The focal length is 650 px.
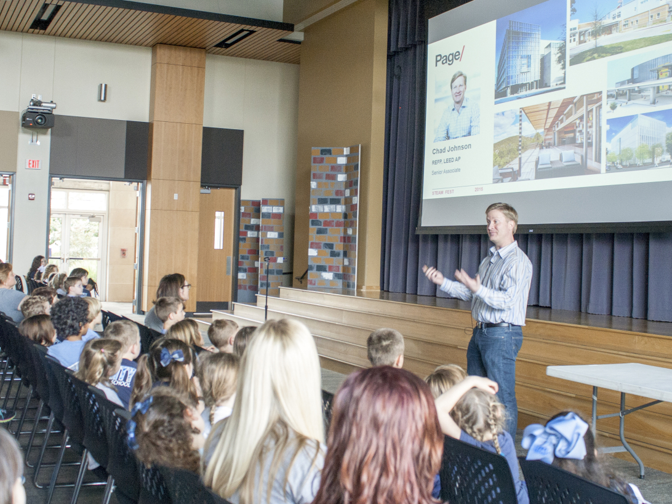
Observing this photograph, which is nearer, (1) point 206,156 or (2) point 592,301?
(2) point 592,301

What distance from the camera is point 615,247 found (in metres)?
5.55

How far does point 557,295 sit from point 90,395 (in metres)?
4.80

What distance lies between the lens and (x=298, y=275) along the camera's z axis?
987 cm

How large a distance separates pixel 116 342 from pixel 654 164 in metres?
4.18

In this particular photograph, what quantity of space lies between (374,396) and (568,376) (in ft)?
7.17

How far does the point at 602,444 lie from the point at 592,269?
2036 millimetres

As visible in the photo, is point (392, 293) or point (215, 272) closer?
point (392, 293)

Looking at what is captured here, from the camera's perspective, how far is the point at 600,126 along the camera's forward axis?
17.9ft

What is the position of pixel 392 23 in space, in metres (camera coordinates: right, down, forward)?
(0.74, -2.96, 8.43)

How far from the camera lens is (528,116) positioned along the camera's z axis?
623cm

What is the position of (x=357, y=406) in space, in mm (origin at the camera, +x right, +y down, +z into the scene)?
(41, 292, 1228)

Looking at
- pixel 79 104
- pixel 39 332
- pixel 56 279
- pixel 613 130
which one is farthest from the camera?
pixel 79 104

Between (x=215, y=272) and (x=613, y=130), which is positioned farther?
(x=215, y=272)

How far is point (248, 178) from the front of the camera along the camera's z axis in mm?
10946

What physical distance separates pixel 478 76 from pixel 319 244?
3.16m

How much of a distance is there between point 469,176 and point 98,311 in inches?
162

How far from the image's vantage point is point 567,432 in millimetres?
1581

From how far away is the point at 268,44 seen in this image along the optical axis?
33.7 feet

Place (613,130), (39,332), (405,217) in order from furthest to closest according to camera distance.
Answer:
(405,217) > (613,130) > (39,332)

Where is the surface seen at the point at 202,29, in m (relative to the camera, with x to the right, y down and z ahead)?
(-1.95, -3.25, 9.50)

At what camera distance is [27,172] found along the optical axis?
9.85 meters

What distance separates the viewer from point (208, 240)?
1084 cm
